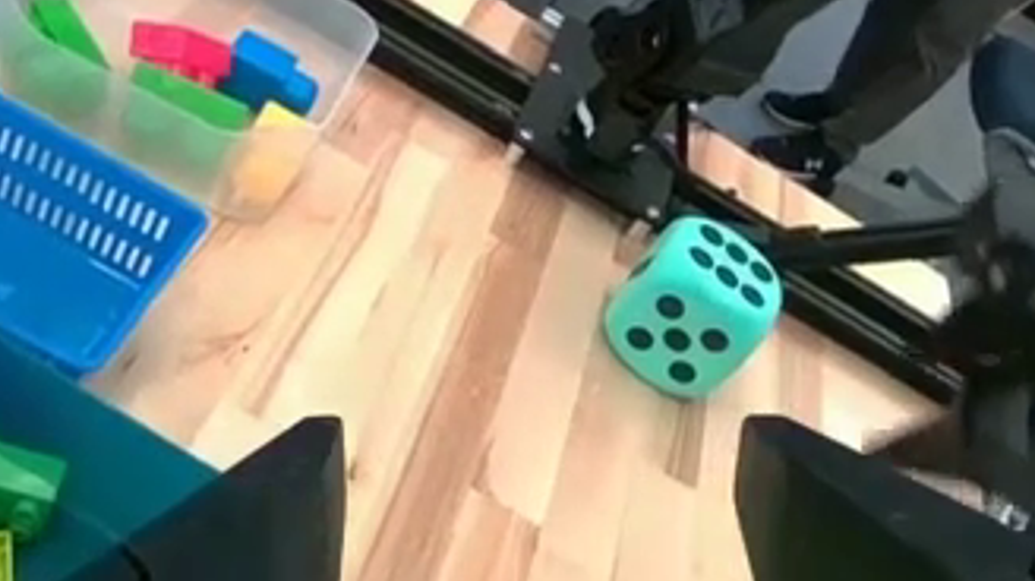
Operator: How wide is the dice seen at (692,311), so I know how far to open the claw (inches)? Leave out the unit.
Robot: 3.3
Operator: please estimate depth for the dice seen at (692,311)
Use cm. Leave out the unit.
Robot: 59.7
